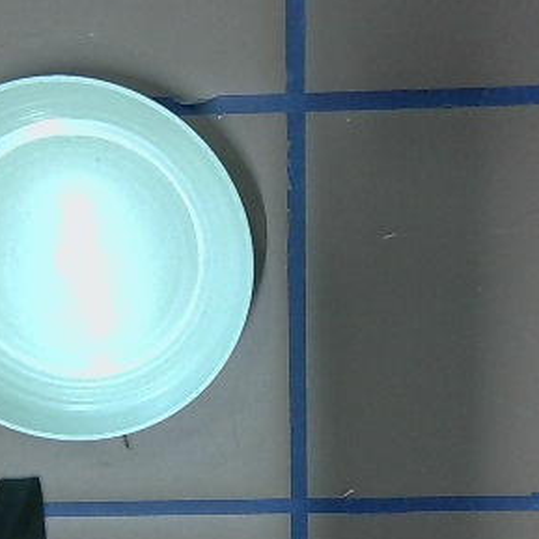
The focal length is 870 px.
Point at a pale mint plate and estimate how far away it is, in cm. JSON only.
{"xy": [68, 245], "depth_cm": 47.5}
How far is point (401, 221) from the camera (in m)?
0.473
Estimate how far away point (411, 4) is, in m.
0.445
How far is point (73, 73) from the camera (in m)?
0.457
